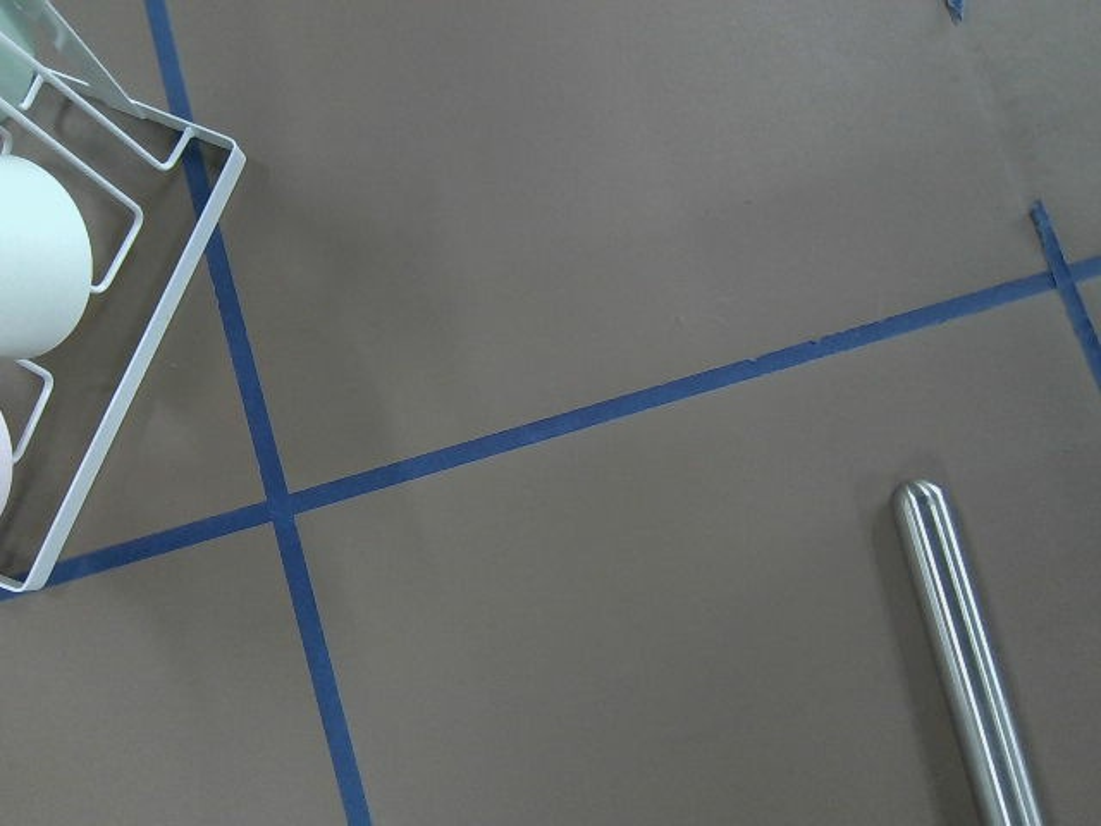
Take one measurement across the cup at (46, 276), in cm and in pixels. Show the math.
Physical size ≈ 6.5 cm
Edge pixels: (46, 172), (46, 351)
Size in the image = 351 - 172 = 179 px
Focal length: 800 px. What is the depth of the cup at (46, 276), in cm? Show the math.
Distance = focal length * physical size / size in the image = 800 * 6.5 / 179 = 29.1 cm
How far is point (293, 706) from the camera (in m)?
0.358
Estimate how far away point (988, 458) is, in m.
0.388
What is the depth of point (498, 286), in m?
0.393
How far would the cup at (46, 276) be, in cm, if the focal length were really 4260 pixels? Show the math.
Distance = focal length * physical size / size in the image = 4260 * 6.5 / 179 = 154.7 cm
